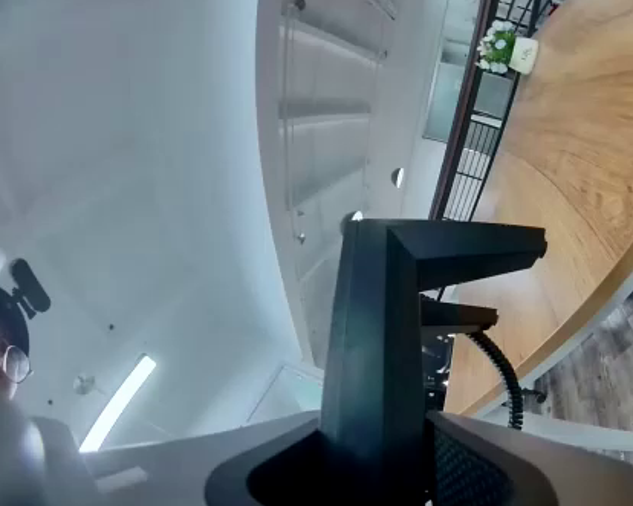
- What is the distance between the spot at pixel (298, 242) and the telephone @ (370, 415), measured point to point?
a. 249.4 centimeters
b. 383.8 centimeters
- b
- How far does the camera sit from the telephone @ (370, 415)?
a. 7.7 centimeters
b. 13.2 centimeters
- a
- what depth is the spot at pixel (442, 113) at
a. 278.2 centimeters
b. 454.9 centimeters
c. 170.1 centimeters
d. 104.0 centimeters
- b
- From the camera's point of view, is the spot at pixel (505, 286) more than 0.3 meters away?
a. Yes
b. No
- a
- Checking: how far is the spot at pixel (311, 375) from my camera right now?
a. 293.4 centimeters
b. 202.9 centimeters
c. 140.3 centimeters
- a
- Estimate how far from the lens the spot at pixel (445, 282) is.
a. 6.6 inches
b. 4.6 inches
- b
